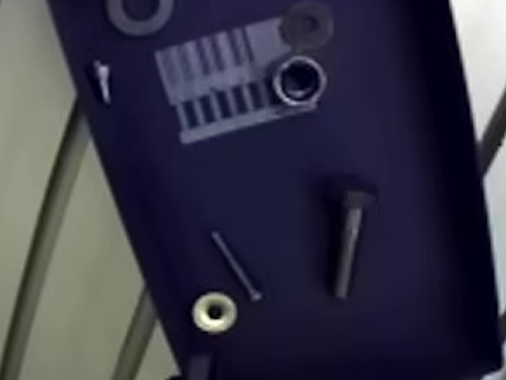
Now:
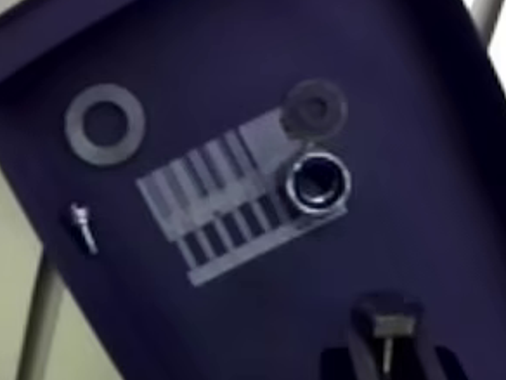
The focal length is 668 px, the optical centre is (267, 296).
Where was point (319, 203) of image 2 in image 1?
[297, 97]
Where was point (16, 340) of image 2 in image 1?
[37, 200]
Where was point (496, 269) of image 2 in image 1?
[437, 161]
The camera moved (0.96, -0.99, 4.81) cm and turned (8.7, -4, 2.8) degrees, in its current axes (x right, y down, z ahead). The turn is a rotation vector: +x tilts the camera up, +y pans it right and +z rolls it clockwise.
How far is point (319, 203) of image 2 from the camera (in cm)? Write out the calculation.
Match in image 1: (297, 97)
Lens distortion: too large to triangulate
Estimated depth ≈ 18.6 cm
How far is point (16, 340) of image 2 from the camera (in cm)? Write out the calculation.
Match in image 1: (37, 200)
Lens distortion: too large to triangulate
Estimated depth ≈ 20.8 cm
